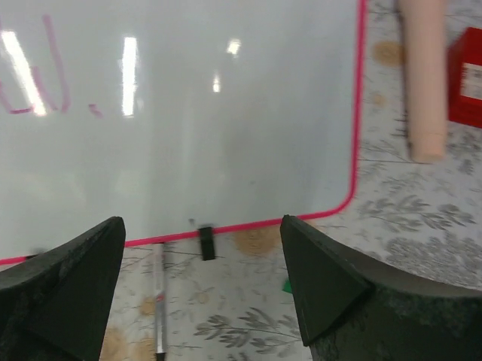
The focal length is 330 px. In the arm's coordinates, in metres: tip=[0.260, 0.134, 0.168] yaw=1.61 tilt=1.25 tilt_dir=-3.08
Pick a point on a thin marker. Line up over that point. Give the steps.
Thin marker: at (160, 301)
Where the gripper would land: (216, 268)
Error right in the image ≈ -0.049 m
Error up in the image ≈ -0.029 m
Image right, in the arm's axes = (cos(yaw), sin(yaw)) = (cos(1.61), sin(1.61)) = (-0.039, 0.999)
Image up, in the arm's axes = (-sin(yaw), cos(yaw)) = (-0.999, -0.039)
Move = error right × image right + error up × image up = -0.049 × (-0.039, 0.999) + (-0.029) × (-0.999, -0.039) = (0.031, -0.048) m
Goal = tip + move = (0.260, 0.134) + (0.031, -0.048) = (0.291, 0.086) m
Distance to move = √(0.031² + (-0.048)²) = 0.057 m
Lined up already (within 0.02 m)? 0.057 ≥ 0.02, so no
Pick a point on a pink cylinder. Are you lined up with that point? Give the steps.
Pink cylinder: at (425, 75)
Where the gripper would land: (216, 268)
Error right in the image ≈ 0.215 m
Error up in the image ≈ 0.184 m
Image right, in the arm's axes = (cos(yaw), sin(yaw)) = (cos(1.61), sin(1.61)) = (-0.039, 0.999)
Image up, in the arm's axes = (-sin(yaw), cos(yaw)) = (-0.999, -0.039)
Move = error right × image right + error up × image up = 0.215 × (-0.039, 0.999) + 0.184 × (-0.999, -0.039) = (-0.192, 0.208) m
Goal = tip + move = (0.260, 0.134) + (-0.192, 0.208) = (0.068, 0.342) m
Distance to move = √((-0.192)² + 0.208²) = 0.283 m
Lined up (within 0.02 m)? 0.283 ≥ 0.02, so no
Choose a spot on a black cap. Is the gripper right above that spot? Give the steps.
Black cap: at (206, 243)
Where the gripper would land: (216, 268)
Error right in the image ≈ -0.007 m
Error up in the image ≈ 0.018 m
Image right, in the arm's axes = (cos(yaw), sin(yaw)) = (cos(1.61), sin(1.61)) = (-0.039, 0.999)
Image up, in the arm's axes = (-sin(yaw), cos(yaw)) = (-0.999, -0.039)
Move = error right × image right + error up × image up = -0.007 × (-0.039, 0.999) + 0.018 × (-0.999, -0.039) = (-0.018, -0.008) m
Goal = tip + move = (0.260, 0.134) + (-0.018, -0.008) = (0.242, 0.126) m
Distance to move = √((-0.018)² + (-0.008)²) = 0.01970 m
Lined up (within 0.02 m)? 0.01970 < 0.02, so yes
